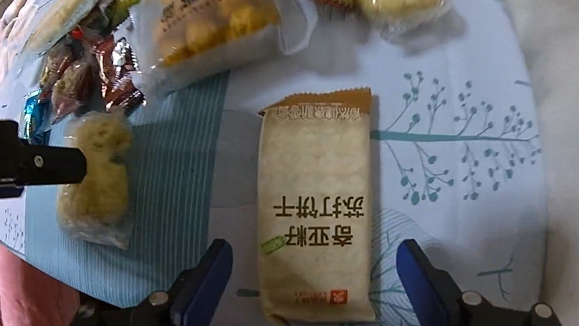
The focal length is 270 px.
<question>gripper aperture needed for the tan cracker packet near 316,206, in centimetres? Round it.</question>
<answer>6 centimetres</answer>
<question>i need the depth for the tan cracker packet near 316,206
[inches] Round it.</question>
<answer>6 inches</answer>
